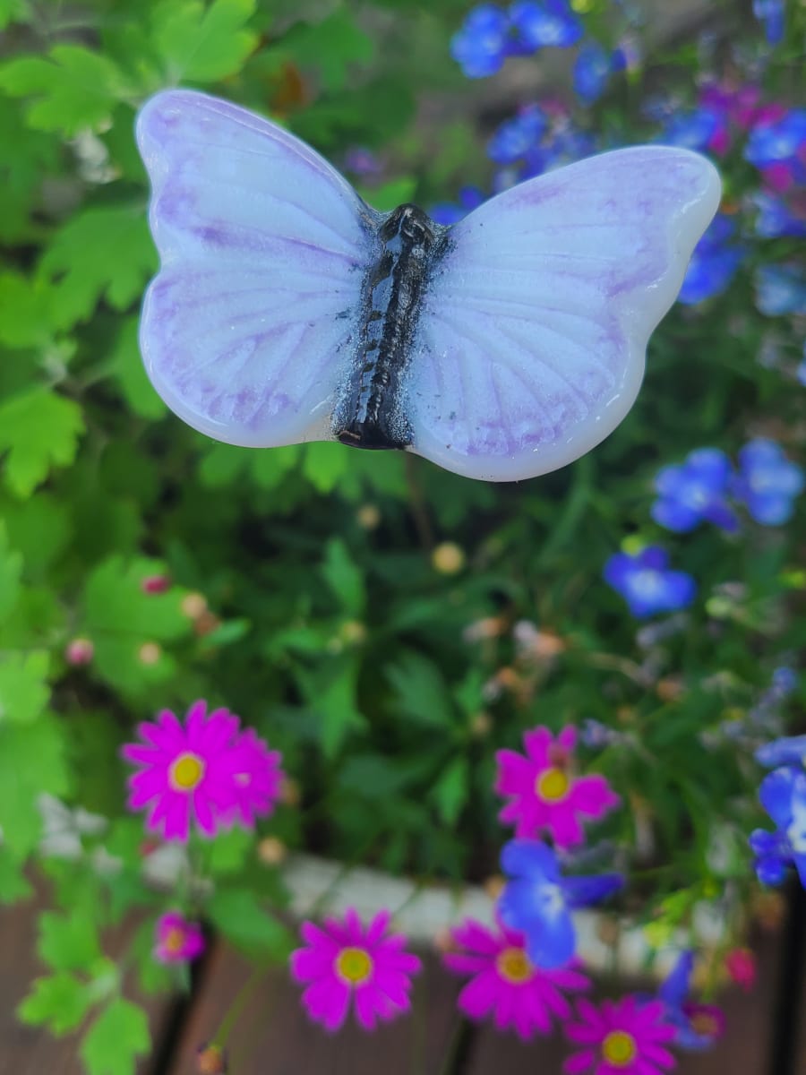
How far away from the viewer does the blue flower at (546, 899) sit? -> 0.21 meters
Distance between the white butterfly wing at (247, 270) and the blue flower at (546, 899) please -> 0.12 meters
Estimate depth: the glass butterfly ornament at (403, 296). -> 0.17 meters
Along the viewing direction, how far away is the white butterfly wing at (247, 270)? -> 0.17 meters
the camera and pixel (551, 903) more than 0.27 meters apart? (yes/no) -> no
